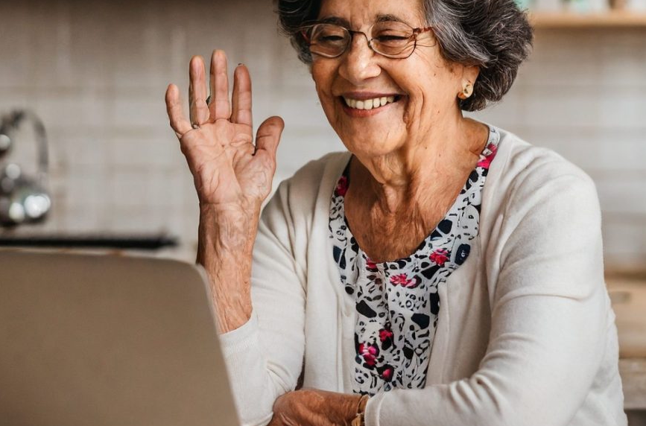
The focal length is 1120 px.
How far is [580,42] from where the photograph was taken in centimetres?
308

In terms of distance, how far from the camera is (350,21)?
1517 mm

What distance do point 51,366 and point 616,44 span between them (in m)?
2.51

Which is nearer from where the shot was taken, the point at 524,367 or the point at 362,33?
the point at 524,367

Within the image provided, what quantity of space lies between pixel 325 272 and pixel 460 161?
25 centimetres

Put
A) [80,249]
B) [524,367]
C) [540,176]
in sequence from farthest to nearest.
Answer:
[80,249], [540,176], [524,367]

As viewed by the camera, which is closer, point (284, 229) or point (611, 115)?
point (284, 229)

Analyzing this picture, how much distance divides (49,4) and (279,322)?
188 centimetres

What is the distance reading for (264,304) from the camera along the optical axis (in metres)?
1.55

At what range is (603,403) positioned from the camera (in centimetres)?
150

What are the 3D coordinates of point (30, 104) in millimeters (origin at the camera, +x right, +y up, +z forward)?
(-835, 310, 3141)

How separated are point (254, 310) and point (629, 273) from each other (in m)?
1.77

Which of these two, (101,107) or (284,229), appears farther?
(101,107)

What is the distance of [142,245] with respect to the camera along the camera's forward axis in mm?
2884

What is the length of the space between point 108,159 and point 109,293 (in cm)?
239

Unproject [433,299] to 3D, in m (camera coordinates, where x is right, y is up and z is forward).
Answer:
(0.15, -0.12, 1.53)

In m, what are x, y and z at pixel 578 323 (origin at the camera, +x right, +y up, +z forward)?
(0.29, -0.13, 1.30)

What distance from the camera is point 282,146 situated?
310cm

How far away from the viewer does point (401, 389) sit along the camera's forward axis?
4.37ft

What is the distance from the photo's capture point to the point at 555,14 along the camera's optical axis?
2805 mm

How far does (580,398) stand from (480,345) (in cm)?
21

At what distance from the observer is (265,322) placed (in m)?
1.54

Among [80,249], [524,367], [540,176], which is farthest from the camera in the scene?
[80,249]
